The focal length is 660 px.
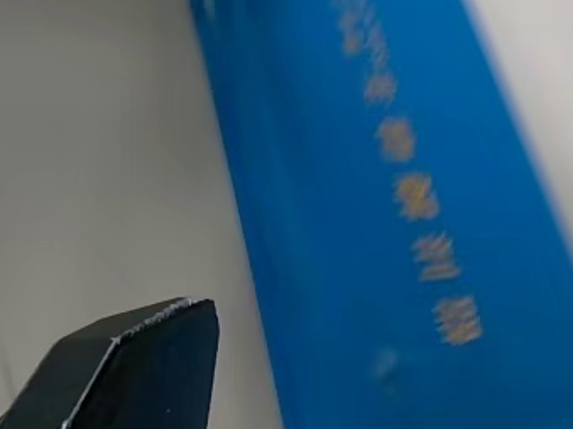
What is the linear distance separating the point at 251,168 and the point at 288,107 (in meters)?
0.018

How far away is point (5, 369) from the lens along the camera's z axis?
0.474ft

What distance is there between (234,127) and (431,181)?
0.052m

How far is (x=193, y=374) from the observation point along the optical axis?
0.092 m

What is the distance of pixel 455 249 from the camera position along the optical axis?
15.3 centimetres

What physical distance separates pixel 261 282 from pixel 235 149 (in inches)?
1.46

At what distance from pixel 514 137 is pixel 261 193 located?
7.0 centimetres

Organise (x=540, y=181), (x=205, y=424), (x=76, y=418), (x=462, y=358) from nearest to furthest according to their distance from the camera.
(x=76, y=418)
(x=205, y=424)
(x=462, y=358)
(x=540, y=181)

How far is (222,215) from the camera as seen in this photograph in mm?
168

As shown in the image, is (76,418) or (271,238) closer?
(76,418)

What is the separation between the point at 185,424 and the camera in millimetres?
88

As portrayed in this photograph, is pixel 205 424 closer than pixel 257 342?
Yes

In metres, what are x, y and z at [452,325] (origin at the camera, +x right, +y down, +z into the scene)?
(0.036, 0.024, 0.143)

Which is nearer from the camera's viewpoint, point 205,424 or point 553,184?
point 205,424

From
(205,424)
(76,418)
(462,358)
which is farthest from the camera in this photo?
(462,358)

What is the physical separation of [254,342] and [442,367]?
43 mm

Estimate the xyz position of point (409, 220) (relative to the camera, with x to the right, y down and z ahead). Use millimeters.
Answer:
(29, 1, 155)

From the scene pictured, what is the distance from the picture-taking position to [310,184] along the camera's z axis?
157 millimetres

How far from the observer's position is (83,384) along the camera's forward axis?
0.214 ft

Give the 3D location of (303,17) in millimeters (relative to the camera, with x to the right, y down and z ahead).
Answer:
(5, -52, 182)

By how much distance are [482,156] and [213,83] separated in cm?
7.4

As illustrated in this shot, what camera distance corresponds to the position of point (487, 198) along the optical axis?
0.534 feet

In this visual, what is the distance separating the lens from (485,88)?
18.2cm
